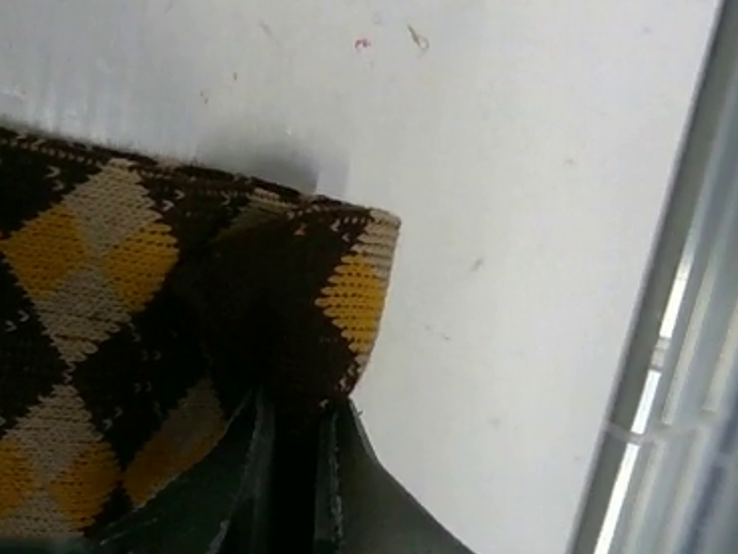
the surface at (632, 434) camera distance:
27 cm
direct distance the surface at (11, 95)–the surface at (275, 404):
6 cm
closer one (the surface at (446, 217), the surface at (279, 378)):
the surface at (279, 378)
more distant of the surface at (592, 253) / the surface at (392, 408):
the surface at (592, 253)
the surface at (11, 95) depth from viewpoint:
12 cm
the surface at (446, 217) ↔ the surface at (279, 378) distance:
7 cm
